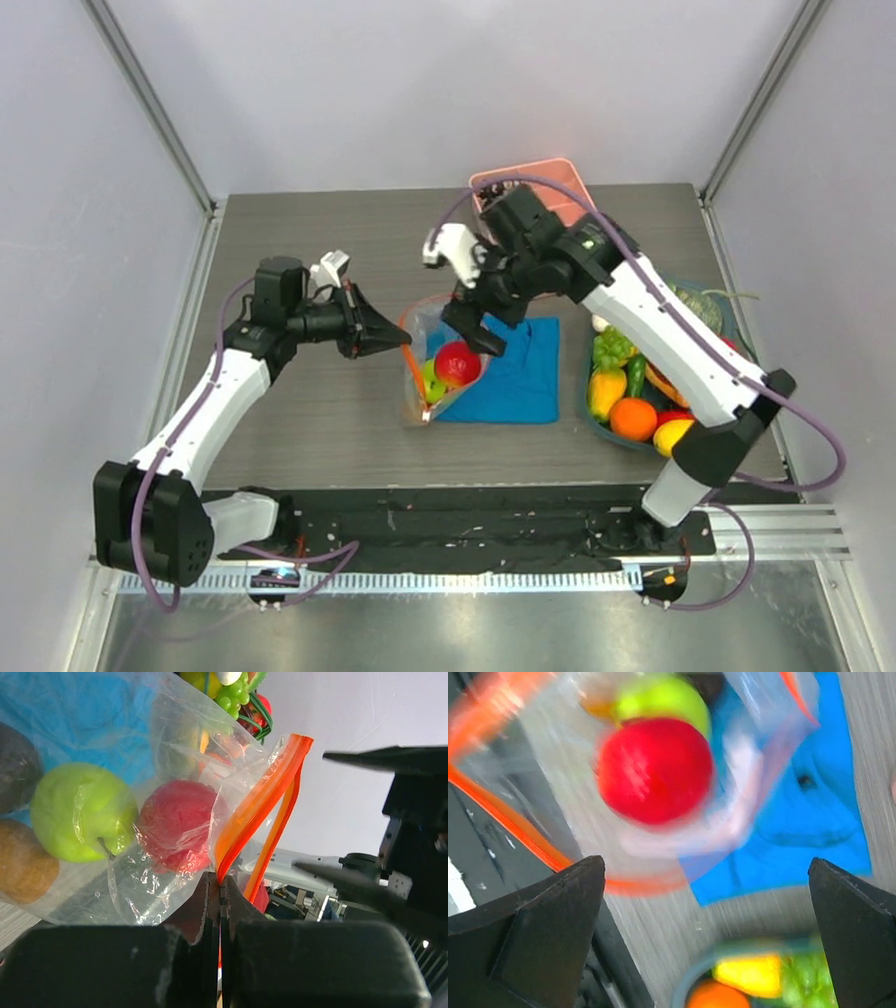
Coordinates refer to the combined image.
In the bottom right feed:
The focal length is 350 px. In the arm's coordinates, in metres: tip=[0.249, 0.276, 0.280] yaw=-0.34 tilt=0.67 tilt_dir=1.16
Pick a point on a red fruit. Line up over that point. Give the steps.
Red fruit: pixel (655, 770)
Where the gripper would land: (697, 790)
Error right in the picture ≈ -0.026 m
Error up in the picture ≈ 0.035 m
Picture right, in the arm's axes = (cos(yaw), sin(yaw)) = (cos(-0.34), sin(-0.34)) = (0.943, -0.333)
Picture up, in the arm's axes = (-sin(yaw), cos(yaw)) = (0.333, 0.943)
Move = error right × picture right + error up × picture up = -0.026 × (0.943, -0.333) + 0.035 × (0.333, 0.943) = (-0.013, 0.042) m
New position = tip + move = (0.249, 0.276) + (-0.013, 0.042) = (0.236, 0.318) m
Length of the move = √((-0.013)² + 0.042²) = 0.044 m
Lined up already (within 0.02 m)? 0.044 ≥ 0.02, so no
